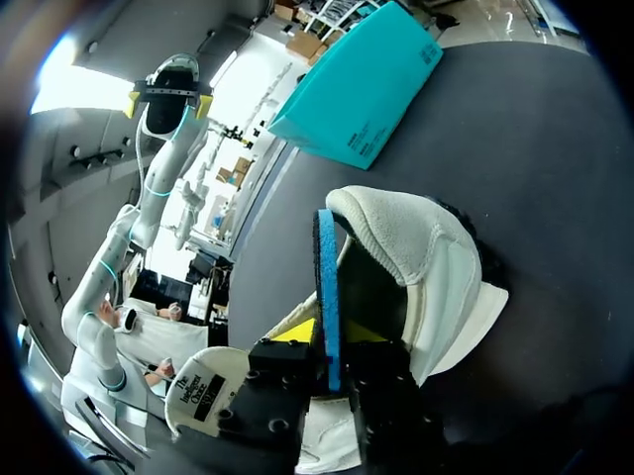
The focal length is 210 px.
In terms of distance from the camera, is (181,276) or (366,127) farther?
(181,276)

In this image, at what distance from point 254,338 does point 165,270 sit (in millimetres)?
5874

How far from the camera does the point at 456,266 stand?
0.269 ft

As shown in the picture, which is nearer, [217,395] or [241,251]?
[217,395]

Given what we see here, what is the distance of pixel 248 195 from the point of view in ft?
4.819

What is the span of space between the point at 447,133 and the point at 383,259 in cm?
20.4

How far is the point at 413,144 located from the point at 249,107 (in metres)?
4.593

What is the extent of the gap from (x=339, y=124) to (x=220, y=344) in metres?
1.467

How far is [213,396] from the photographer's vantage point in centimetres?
8.0

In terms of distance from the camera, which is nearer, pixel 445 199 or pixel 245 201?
pixel 445 199

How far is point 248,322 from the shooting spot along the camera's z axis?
0.490 m

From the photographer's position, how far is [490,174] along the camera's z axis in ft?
0.436

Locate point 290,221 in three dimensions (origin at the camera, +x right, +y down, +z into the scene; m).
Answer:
(-0.091, -0.052, 0.468)

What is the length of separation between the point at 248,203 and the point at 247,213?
0.151m

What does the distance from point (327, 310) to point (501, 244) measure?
0.132 metres

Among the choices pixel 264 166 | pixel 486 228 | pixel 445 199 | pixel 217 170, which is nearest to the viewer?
pixel 486 228

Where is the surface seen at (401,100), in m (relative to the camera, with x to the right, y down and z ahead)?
(0.106, -0.214, 0.244)

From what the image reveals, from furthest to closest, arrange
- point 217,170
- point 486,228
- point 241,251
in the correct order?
point 217,170, point 241,251, point 486,228

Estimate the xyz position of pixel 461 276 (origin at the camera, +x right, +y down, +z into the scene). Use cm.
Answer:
(6.1, 1.5, 8.3)

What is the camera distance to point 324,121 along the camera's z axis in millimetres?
228

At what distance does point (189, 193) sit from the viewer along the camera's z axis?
1.240 metres

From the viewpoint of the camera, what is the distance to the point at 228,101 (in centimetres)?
322.8

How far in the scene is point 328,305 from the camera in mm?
81
